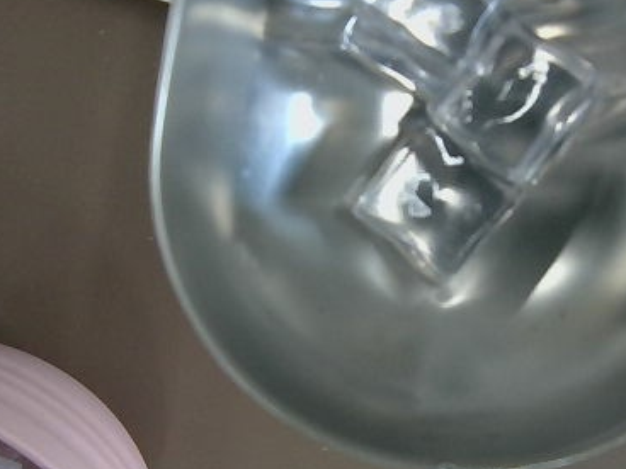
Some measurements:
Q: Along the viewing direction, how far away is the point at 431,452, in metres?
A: 0.194 metres
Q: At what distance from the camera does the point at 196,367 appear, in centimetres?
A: 36.7 centimetres
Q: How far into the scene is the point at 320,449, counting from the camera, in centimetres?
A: 37.2 centimetres
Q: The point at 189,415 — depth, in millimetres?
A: 376 millimetres
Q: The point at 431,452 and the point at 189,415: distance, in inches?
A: 8.1 inches
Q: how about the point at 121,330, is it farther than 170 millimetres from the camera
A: Yes
